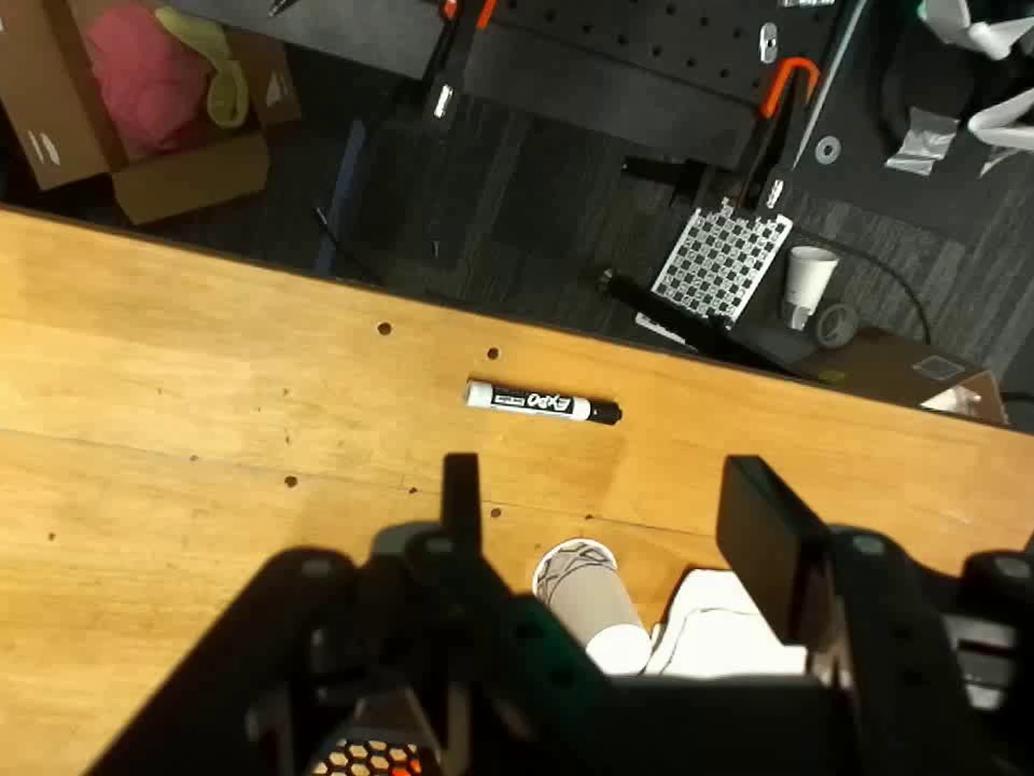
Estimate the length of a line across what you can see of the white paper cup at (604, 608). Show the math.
True size ~ 11.1 cm
Edge pixels: (551, 548), (647, 657)
Apparent size = sqrt((647 - 551)**2 + (657 - 548)**2) = 145 px
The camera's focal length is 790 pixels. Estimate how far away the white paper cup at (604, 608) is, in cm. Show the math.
Distance from the camera = focal length * true size / apparent size = 790 * 11.1 / 145 = 60.5 cm
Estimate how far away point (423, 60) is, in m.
0.49
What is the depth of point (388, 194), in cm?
132.8
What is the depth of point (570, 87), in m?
0.51
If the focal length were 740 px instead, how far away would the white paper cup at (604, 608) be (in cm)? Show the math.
Distance from the camera = focal length * true size / apparent size = 740 * 11.1 / 145 = 56.6 cm
